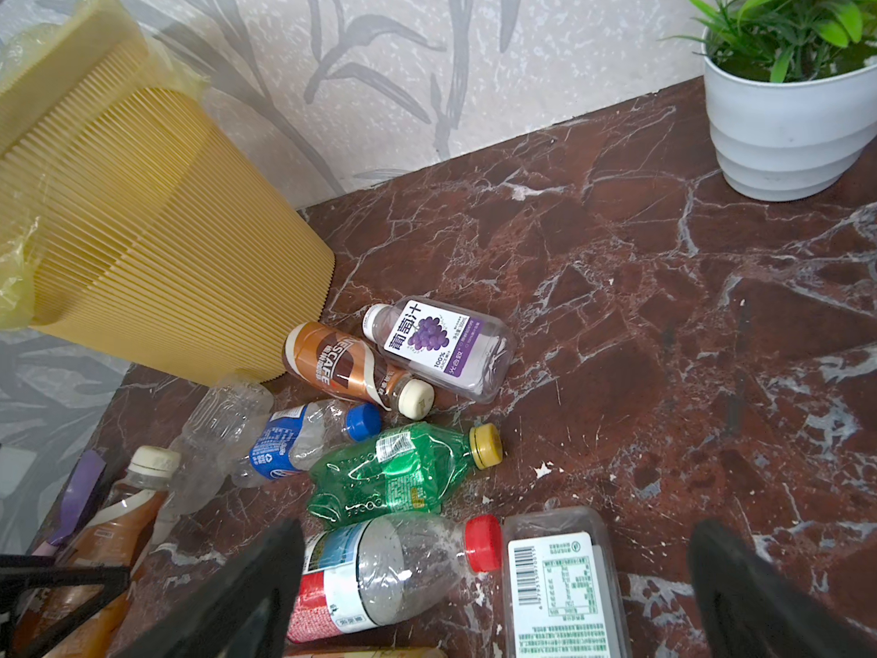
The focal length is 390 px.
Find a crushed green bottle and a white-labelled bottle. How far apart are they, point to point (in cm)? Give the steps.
Crushed green bottle: pixel (401, 472), depth ≈ 31.1 cm
White-labelled bottle: pixel (386, 566), depth ≈ 25.4 cm
Gap across the image ≈ 3.5 cm
Depth gap = 31.1 - 25.4 = 5.7 cm
Total distance = sqrt(gap across the image^2 + depth gap^2) = sqrt(3.5^2 + 5.7^2) = 6.7 cm
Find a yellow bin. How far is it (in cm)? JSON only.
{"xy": [173, 261], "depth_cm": 34.9}
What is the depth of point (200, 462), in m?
0.394
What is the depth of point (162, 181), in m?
0.339
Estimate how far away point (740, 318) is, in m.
0.297
